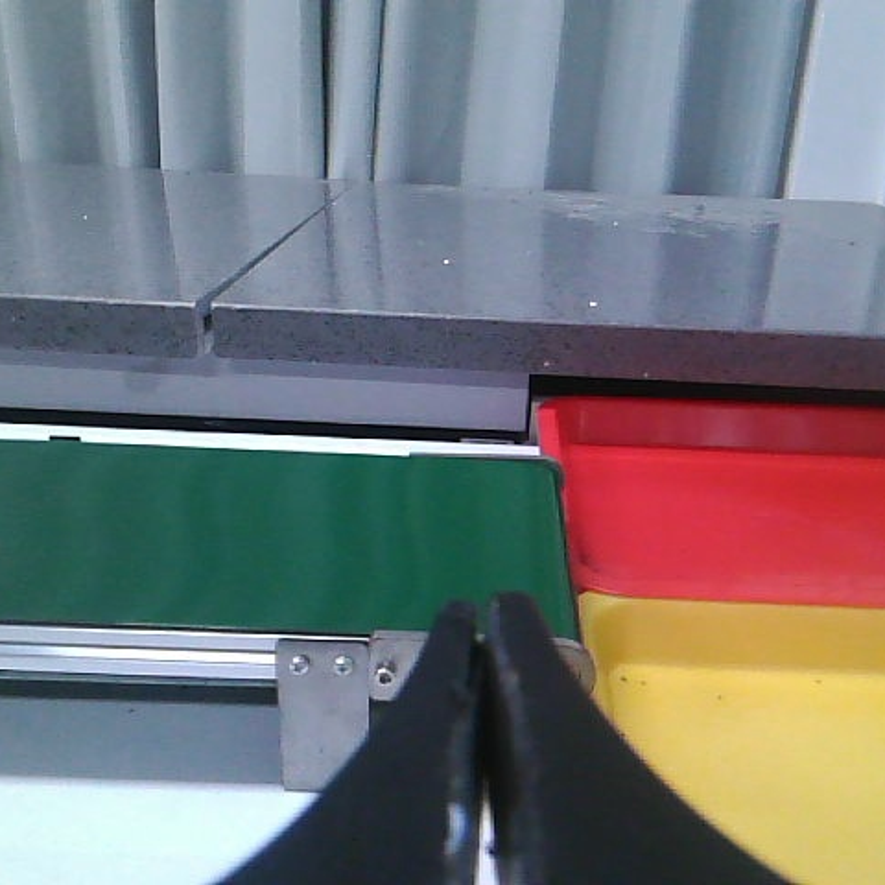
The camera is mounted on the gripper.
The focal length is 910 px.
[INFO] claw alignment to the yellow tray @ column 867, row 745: 15.6 cm to the right, then 18.7 cm down
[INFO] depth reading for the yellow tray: 37.8 cm
